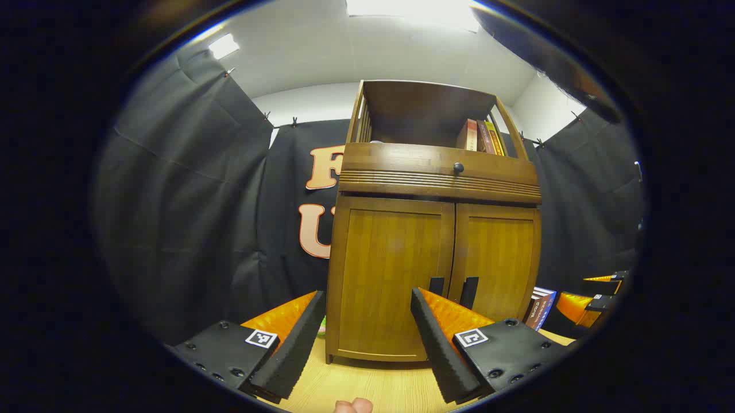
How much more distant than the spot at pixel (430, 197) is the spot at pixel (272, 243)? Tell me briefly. Estimated 56.6cm.
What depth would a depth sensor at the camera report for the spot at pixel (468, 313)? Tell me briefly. Looks like 9.1cm.
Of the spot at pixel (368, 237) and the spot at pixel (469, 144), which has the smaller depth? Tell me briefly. The spot at pixel (368, 237) is closer to the camera.
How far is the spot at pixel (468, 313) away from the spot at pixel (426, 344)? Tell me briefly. Approximately 3.6cm.
